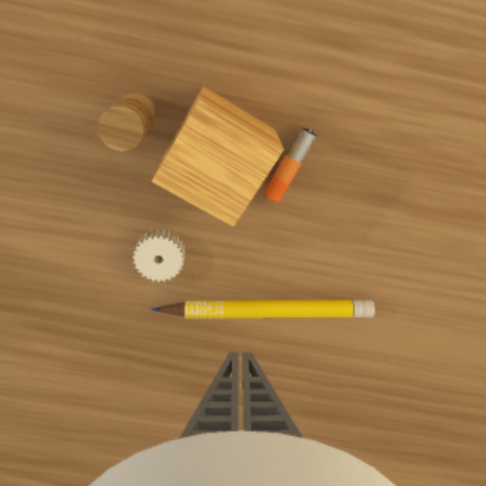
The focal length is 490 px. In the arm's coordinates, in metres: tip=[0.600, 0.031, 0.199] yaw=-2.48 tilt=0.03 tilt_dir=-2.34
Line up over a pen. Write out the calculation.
Pen: pixel (271, 309)
Going straight down, the gripper lands at: (234, 223)
Offset right in the picture ~ 0.023 m
Offset up in the picture ~ -0.074 m
Picture right, in the arm's axes = (cos(yaw), sin(yaw)) = (cos(-2.48), sin(-2.48)) = (-0.789, -0.614)
Picture up, in the arm's axes = (-sin(yaw), cos(yaw)) = (0.614, -0.789)
Move = offset right * picture right + offset up * picture up = 0.023 * (-0.789, -0.614) + (-0.074) * (0.614, -0.789) = (-0.064, 0.044) m
Goal = tip + move = (0.600, 0.031) + (-0.064, 0.044) = (0.536, 0.075) m
Length of the move = sqrt((-0.064)**2 + 0.044**2) = 0.078 m
Already lined up (within 0.02 m)? 0.078 >= 0.02, so no
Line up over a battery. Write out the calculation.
Battery: pixel (290, 164)
Going straight down, the gripper lands at: (234, 223)
Offset right in the picture ~ 0.033 m
Offset up in the picture ~ 0.019 m
Picture right, in the arm's axes = (cos(yaw), sin(yaw)) = (cos(-2.48), sin(-2.48)) = (-0.789, -0.614)
Picture up, in the arm's axes = (-sin(yaw), cos(yaw)) = (0.614, -0.789)
Move = offset right * picture right + offset up * picture up = 0.033 * (-0.789, -0.614) + 0.019 * (0.614, -0.789) = (-0.014, -0.035) m
Goal = tip + move = (0.600, 0.031) + (-0.014, -0.035) = (0.586, -0.004) m
Length of the move = sqrt((-0.014)**2 + (-0.035)**2) = 0.038 m
Already lined up (within 0.02 m)? 0.038 >= 0.02, so no
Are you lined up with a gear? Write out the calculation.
Gear: pixel (158, 254)
Going straight down, the gripper lands at: (234, 223)
Offset right in the picture ~ -0.043 m
Offset up in the picture ~ -0.035 m
Picture right, in the arm's axes = (cos(yaw), sin(yaw)) = (cos(-2.48), sin(-2.48)) = (-0.789, -0.614)
Picture up, in the arm's axes = (-sin(yaw), cos(yaw)) = (0.614, -0.789)
Move = offset right * picture right + offset up * picture up = -0.043 * (-0.789, -0.614) + (-0.035) * (0.614, -0.789) = (0.012, 0.054) m
Goal = tip + move = (0.600, 0.031) + (0.012, 0.054) = (0.612, 0.085) m
Length of the move = sqrt(0.012**2 + 0.054**2) = 0.055 m
Lined up (within 0.02 m)? 0.055 >= 0.02, so no
